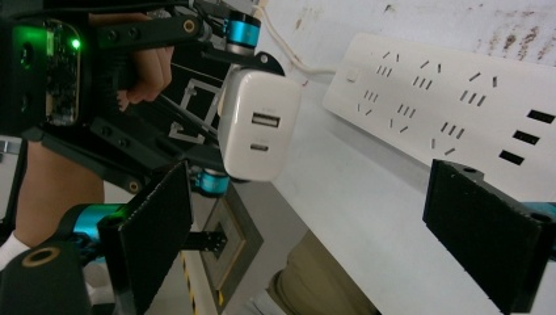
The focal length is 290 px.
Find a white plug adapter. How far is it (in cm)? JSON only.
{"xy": [262, 95], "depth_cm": 11.8}
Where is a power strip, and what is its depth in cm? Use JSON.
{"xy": [456, 105], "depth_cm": 20.5}
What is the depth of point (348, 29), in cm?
35.2
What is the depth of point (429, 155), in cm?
21.4
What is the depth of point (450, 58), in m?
0.216
